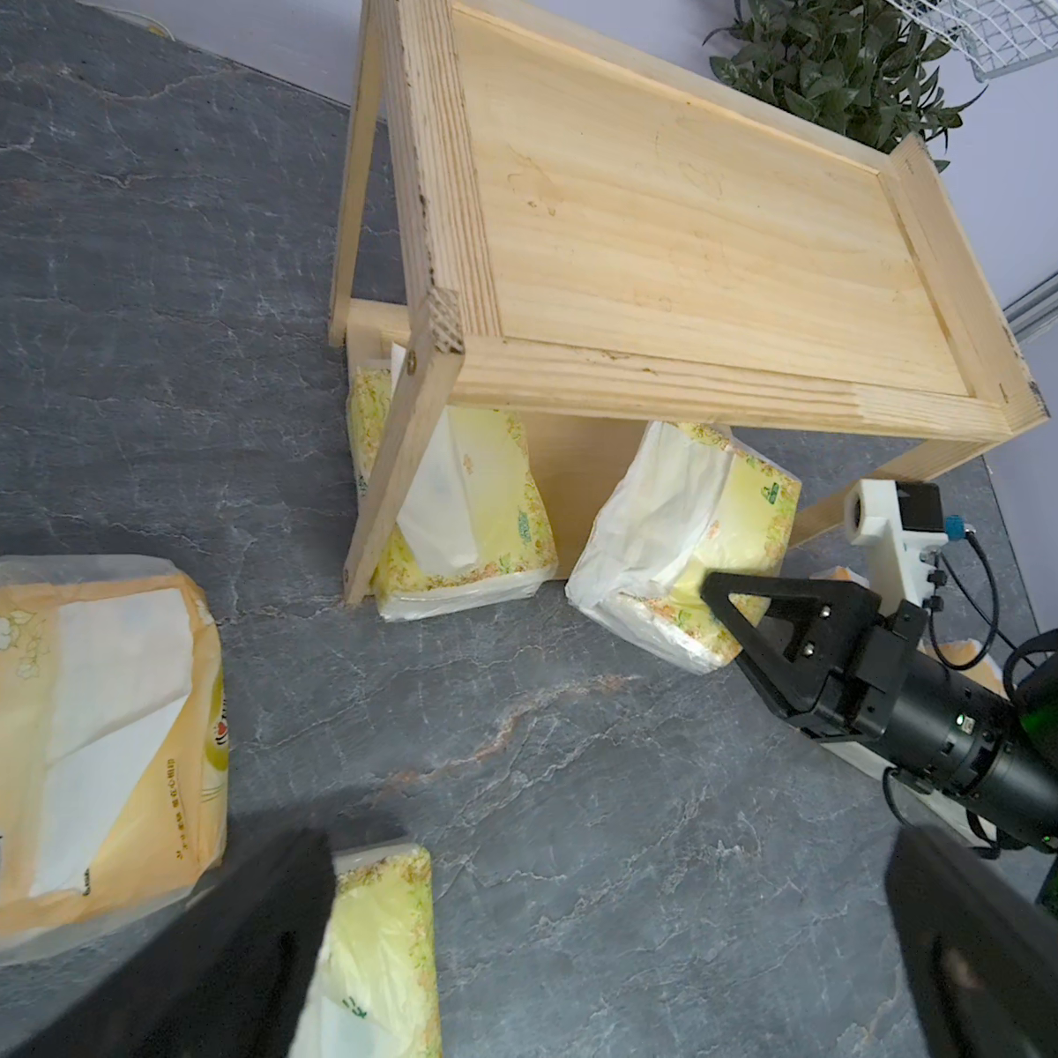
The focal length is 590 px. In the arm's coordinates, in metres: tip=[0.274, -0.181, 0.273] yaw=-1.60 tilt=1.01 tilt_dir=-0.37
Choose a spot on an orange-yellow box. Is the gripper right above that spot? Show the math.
Orange-yellow box: pixel (47, 760)
Spot straight below the gripper: (360, 839)
Error right in the picture ≈ -0.128 m
Error up in the picture ≈ 0.028 m
Picture right, in the arm's axes = (cos(yaw), sin(yaw)) = (cos(-1.60), sin(-1.60)) = (-0.029, -1.000)
Picture up, in the arm's axes = (-sin(yaw), cos(yaw)) = (1.000, -0.029)
Move = error right * picture right + error up * picture up = -0.128 * (-0.029, -1.000) + 0.028 * (1.000, -0.029) = (0.032, 0.127) m
New position = tip + move = (0.274, -0.181) + (0.032, 0.127) = (0.306, -0.054) m
Distance to move = sqrt(0.032^2 + 0.127^2) = 0.131 m
Lined up (within 0.02 m)? 0.131 >= 0.02, so no
